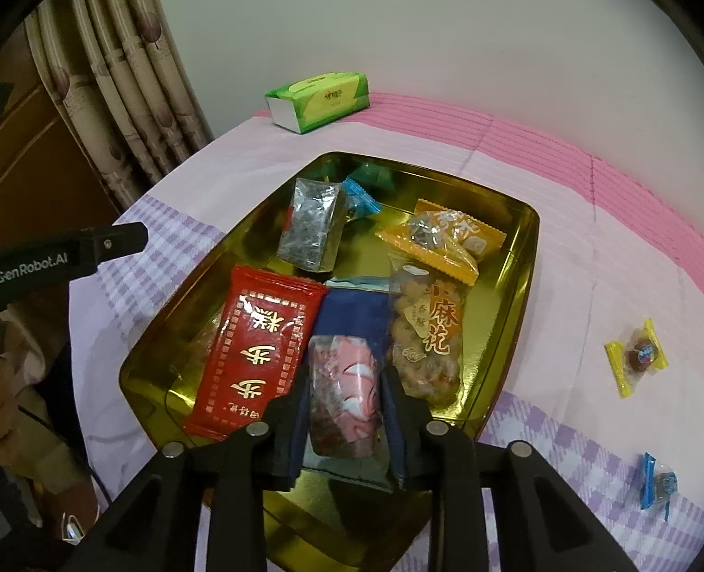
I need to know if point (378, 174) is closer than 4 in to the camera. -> No
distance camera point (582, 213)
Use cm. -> About 22.0 cm
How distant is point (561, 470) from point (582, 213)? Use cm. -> About 24.5 cm
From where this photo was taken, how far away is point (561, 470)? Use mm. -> About 106 mm
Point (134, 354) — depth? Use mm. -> About 134 mm
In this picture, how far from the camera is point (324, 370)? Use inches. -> About 4.0 in
